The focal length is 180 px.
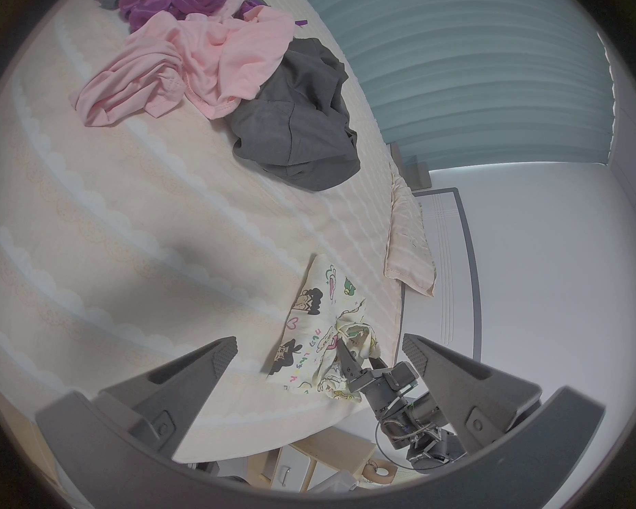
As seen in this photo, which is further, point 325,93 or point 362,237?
point 362,237

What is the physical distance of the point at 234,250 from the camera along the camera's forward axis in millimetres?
190

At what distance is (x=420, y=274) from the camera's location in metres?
0.81

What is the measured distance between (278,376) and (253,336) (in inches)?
2.35

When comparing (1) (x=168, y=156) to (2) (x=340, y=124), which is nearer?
(1) (x=168, y=156)

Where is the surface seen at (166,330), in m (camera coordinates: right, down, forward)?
(-0.139, 0.069, 0.123)

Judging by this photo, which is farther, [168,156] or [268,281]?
[268,281]

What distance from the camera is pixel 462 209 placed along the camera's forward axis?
1009mm

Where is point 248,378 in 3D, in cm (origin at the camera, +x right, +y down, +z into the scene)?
(-8.7, 15.6, 18.8)

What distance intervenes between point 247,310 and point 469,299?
1.06 meters

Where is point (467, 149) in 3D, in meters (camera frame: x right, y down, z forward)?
(1.278, -0.893, 1.081)

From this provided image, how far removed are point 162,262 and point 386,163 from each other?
110.1 centimetres

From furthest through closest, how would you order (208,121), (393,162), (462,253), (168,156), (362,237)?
(393,162), (462,253), (362,237), (208,121), (168,156)

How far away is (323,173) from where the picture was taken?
26.9 cm

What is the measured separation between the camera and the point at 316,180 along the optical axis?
27.6cm

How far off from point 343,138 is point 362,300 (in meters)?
0.32

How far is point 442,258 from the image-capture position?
3.078ft

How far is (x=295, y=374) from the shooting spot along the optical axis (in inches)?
8.07

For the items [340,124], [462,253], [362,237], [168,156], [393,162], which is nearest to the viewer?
[168,156]

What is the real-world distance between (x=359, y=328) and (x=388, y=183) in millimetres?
834

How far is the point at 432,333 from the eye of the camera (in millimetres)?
775

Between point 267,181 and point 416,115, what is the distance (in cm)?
147.5

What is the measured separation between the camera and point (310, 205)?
312 mm
